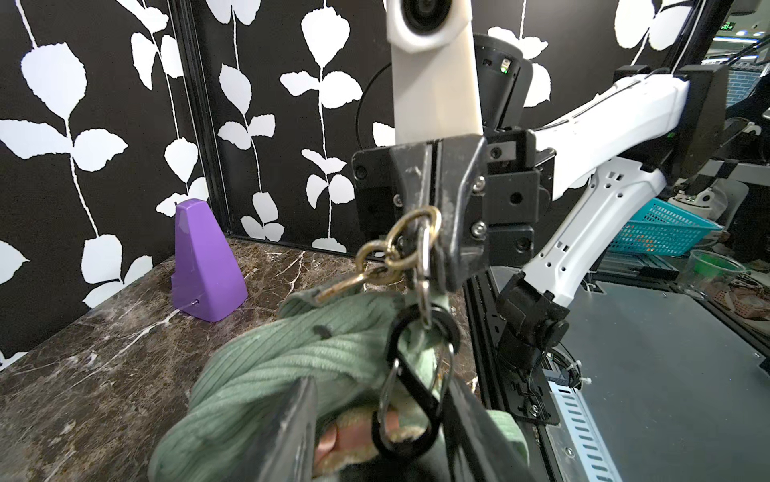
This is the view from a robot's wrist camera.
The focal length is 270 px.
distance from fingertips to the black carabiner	2.0 cm
